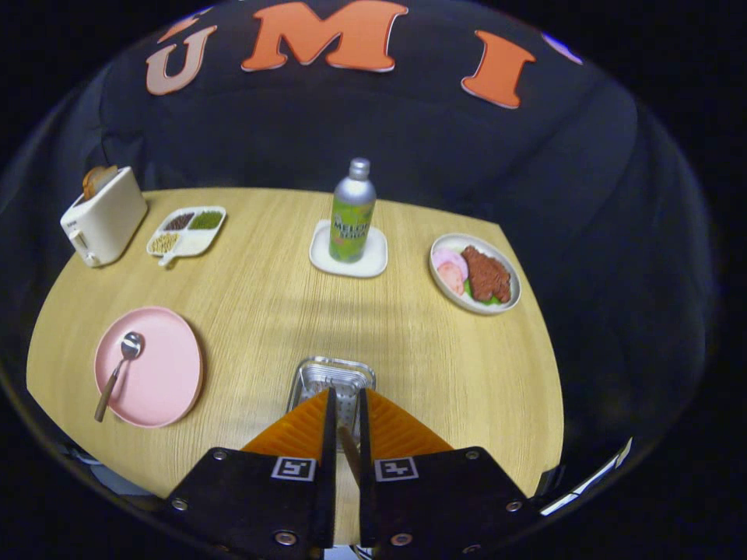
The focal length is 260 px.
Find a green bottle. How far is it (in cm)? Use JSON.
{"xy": [353, 214], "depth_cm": 34.2}
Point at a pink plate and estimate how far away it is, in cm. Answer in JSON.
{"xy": [165, 382], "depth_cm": 26.4}
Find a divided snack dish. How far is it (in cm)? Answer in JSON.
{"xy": [189, 230], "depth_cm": 43.8}
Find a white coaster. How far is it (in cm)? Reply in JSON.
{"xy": [349, 267], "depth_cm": 42.9}
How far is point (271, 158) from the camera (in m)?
0.578
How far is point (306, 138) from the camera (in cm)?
51.8
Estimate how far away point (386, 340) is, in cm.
35.5
